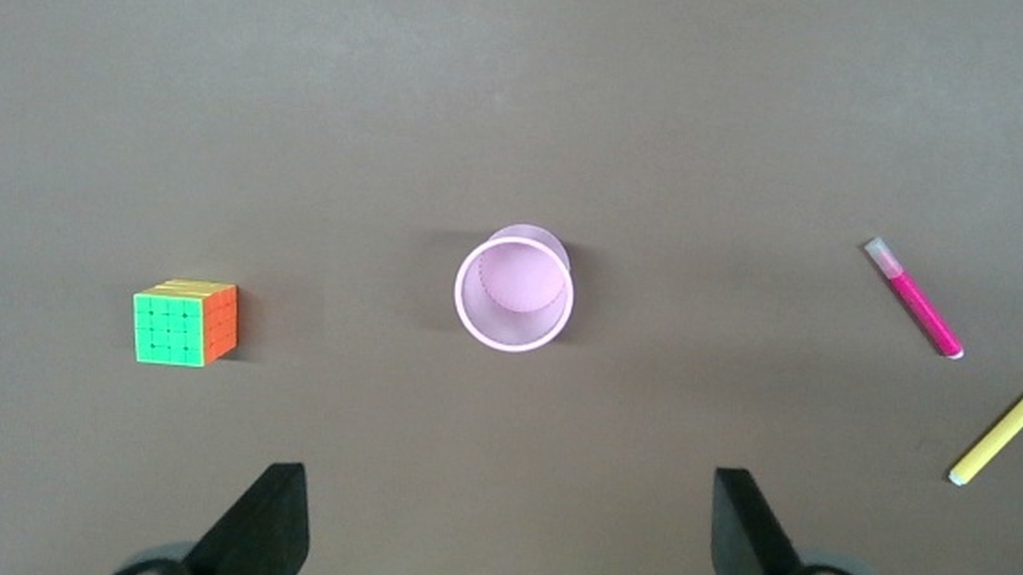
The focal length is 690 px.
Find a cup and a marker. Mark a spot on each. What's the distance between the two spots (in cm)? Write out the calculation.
Cup: pixel (511, 282), depth ≈ 60.5 cm
Marker: pixel (899, 278), depth ≈ 59.8 cm
Offset in the image plane ≈ 33.8 cm
Depth offset = 60.5 − 59.8 = 0.7 cm
Straight-line distance = √(offset in the image plane² + depth offset²) = √(33.8² + 0.7²) = 33.8 cm
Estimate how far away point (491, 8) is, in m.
0.583
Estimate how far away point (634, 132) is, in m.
0.595
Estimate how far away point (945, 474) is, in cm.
63.4
